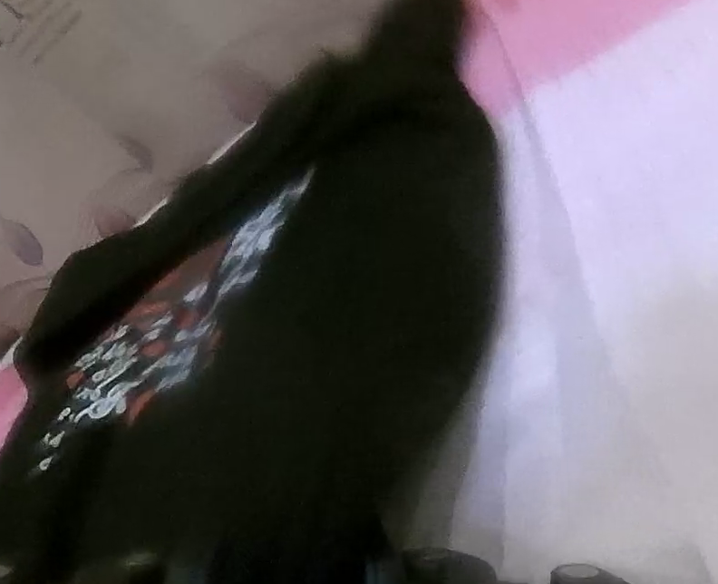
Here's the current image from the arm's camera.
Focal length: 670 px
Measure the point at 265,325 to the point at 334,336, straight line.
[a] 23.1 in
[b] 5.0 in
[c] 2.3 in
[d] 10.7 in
[c] 2.3 in
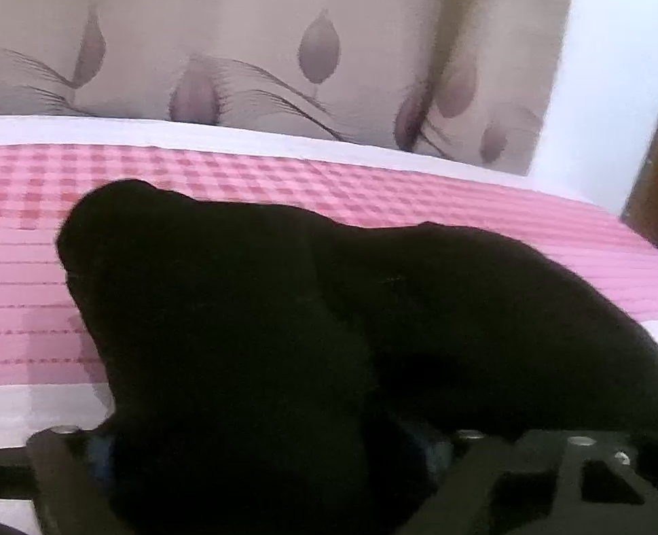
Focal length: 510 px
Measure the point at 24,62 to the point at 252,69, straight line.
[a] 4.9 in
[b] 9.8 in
[b] 9.8 in
